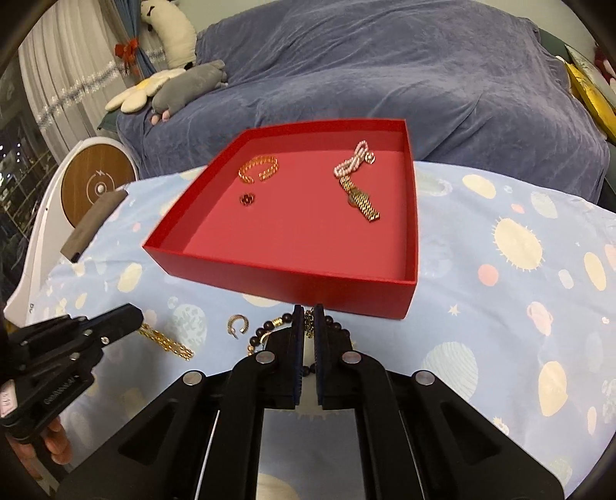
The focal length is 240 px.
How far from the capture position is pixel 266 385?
0.228 feet

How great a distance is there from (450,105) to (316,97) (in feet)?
1.316

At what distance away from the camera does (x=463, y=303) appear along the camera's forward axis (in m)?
0.151

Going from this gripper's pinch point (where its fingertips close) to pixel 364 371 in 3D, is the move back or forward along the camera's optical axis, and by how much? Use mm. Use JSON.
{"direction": "back", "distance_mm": 58}

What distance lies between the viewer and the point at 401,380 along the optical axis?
0.234ft

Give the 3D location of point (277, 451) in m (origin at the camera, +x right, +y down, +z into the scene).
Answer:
(-0.020, 0.132, 0.112)

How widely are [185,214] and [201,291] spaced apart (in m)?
0.099

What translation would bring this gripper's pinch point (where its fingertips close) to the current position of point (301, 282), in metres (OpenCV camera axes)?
(-0.006, -0.015, 0.020)

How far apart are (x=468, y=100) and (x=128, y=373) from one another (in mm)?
910

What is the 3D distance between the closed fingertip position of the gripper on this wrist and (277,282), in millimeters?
40

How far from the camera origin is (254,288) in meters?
0.180

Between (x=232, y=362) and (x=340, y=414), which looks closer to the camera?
(x=340, y=414)

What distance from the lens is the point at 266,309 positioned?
0.603 ft

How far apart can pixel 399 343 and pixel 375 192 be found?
0.160m

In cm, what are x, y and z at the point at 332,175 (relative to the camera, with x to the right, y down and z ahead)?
(2.9, -9.1, 28.0)

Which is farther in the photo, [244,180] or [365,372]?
[244,180]

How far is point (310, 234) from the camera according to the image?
0.735ft

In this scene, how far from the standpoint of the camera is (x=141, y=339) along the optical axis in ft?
0.597

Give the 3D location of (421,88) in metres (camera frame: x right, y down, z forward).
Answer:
(0.329, -0.467, 0.512)

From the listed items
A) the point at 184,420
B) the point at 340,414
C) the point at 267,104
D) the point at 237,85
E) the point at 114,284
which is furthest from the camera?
the point at 237,85

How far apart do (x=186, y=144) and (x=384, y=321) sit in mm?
998

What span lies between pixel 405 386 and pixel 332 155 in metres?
0.299

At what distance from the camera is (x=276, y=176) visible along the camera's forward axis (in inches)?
12.01

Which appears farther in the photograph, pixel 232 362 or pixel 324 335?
pixel 232 362

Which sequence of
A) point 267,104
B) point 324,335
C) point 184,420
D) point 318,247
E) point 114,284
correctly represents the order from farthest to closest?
point 267,104, point 114,284, point 318,247, point 324,335, point 184,420

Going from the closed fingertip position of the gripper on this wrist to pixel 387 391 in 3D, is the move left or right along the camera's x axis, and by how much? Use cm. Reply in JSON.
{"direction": "right", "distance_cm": 2.3}

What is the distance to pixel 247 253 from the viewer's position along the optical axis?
0.226 metres
